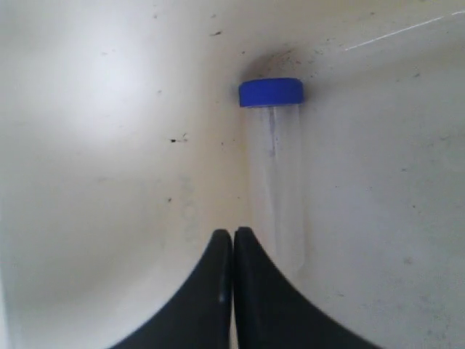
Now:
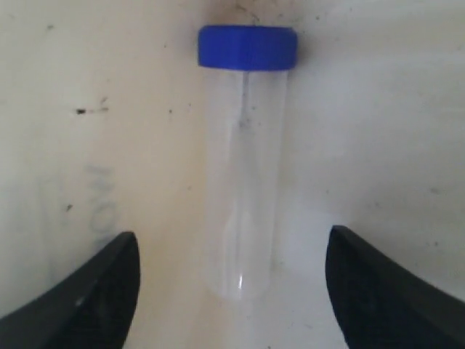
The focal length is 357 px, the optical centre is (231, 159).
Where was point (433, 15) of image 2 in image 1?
[351, 86]
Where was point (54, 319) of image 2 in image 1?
on the gripper
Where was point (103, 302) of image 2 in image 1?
on the gripper
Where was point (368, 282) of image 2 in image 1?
on the gripper
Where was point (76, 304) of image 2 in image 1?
on the gripper
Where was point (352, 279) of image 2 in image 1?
on the gripper
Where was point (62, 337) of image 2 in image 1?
on the gripper
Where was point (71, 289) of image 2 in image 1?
on the gripper
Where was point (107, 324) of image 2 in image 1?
on the gripper
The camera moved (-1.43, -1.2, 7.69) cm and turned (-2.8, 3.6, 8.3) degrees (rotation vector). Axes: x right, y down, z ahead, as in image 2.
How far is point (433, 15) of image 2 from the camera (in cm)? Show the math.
Match in image 1: (351, 86)
Lens distortion: small
With the camera's turn undone = (351, 86) rotated by (2.8, -3.6, -8.3) degrees = (315, 54)
Parallax in x = 315 - 433 = -118 px
Pixels from centre = 315 - 231 = 84 px
Depth = (focal length * move right - pixels from centre * move ahead) / parallax = (357 * (-1.43) - 84 * 7.69) / (-118) = (-510.51 - 645.96) / (-118) = -1156.47 / (-118) = 9.8 cm
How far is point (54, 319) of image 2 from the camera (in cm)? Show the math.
Match in image 1: it moves with the camera, so can't triangulate
Depth by eye ~ 6.8 cm
